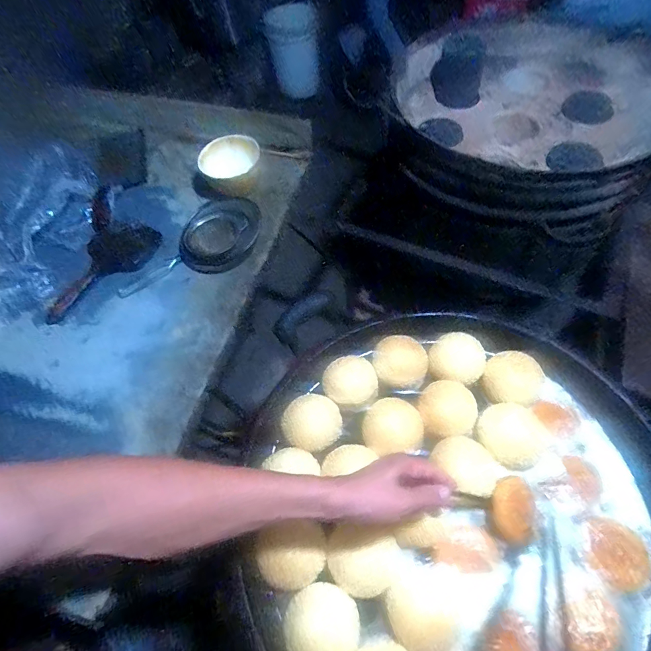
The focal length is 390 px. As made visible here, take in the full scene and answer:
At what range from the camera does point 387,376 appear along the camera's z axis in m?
0.669

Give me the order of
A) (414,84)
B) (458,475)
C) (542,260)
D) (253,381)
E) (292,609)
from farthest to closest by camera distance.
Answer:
(414,84), (542,260), (253,381), (458,475), (292,609)

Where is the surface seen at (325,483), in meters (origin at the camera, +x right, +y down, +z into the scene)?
(0.000, 0.166, 0.414)

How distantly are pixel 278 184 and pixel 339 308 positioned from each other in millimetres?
309

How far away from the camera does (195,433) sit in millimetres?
584

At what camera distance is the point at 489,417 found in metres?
0.625

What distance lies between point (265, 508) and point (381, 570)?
0.238 meters

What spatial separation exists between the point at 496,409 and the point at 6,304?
0.878 meters

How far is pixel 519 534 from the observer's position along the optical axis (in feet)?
1.816

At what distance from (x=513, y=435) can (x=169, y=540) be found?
1.669 ft

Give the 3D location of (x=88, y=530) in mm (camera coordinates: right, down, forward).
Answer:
(-186, 161, 310)

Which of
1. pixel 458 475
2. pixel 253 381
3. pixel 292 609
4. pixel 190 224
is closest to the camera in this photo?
pixel 292 609

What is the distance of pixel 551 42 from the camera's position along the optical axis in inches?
39.39

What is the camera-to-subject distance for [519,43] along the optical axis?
3.301ft

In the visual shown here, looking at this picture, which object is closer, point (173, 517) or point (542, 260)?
point (173, 517)

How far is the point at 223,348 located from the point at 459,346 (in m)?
0.395

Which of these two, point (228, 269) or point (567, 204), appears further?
point (567, 204)

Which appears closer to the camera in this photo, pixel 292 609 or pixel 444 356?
pixel 292 609

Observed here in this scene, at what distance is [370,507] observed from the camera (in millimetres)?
412

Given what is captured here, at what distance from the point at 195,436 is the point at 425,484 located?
1.103 ft

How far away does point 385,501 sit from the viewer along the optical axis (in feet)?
1.373

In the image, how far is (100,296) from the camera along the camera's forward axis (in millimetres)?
705

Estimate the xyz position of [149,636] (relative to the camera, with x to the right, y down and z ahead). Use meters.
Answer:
(-0.398, 0.702, 0.889)
